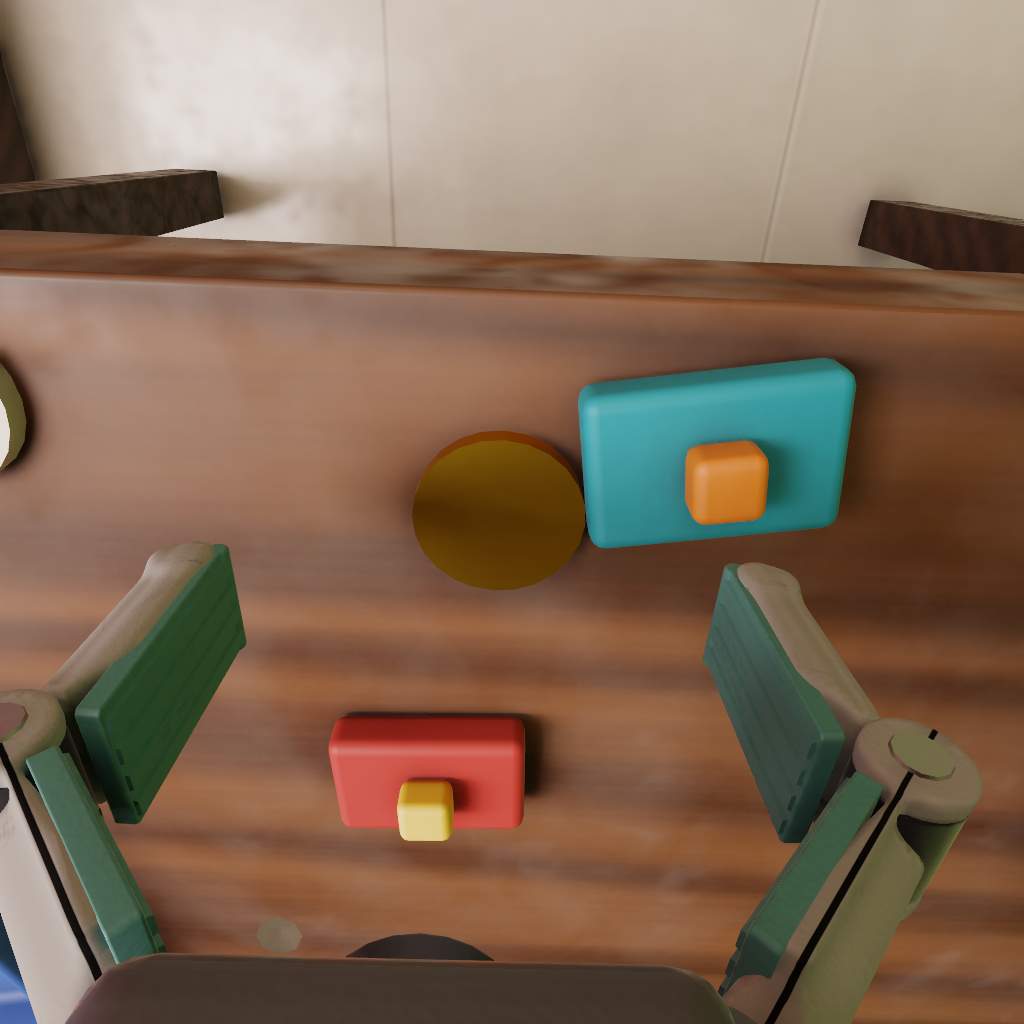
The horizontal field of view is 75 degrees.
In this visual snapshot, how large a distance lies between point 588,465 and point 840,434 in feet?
0.183

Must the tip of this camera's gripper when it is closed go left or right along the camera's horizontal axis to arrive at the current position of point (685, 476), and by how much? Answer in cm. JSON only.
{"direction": "right", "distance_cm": 4.7}

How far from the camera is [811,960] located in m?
0.066

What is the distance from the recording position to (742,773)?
0.732ft

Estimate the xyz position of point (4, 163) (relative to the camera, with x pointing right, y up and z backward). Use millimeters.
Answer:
(-606, 416, -789)

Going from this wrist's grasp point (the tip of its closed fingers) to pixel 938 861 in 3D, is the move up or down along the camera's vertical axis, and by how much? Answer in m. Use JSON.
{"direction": "down", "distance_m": 0.029}

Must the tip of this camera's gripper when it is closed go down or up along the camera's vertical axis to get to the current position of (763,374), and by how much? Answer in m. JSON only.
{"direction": "up", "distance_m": 0.048}

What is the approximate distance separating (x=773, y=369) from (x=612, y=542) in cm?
5.3

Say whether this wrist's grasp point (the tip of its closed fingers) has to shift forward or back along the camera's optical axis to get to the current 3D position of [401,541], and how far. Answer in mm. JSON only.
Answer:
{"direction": "forward", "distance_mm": 43}

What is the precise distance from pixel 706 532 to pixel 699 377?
3.7 centimetres

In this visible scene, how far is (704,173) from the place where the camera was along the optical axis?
0.846m

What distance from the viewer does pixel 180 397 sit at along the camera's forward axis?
159mm

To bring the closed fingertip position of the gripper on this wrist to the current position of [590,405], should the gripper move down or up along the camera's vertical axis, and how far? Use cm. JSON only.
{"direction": "up", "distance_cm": 4.2}

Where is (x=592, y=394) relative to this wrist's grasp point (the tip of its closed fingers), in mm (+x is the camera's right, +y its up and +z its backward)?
(25, 44, -12)

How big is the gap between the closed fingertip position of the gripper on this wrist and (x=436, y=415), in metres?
0.050

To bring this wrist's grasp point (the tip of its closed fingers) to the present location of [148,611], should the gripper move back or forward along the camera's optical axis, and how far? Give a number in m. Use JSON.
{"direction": "back", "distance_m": 0.028}

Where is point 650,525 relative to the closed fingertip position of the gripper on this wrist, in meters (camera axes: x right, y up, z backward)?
(0.040, 0.015, -0.023)

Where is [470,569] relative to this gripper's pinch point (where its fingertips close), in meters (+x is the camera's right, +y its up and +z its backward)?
(-0.004, 0.003, -0.040)

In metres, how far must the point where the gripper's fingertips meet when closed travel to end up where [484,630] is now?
0.061

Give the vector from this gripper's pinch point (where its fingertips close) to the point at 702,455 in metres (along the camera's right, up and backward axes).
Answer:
(0.048, 0.030, -0.006)
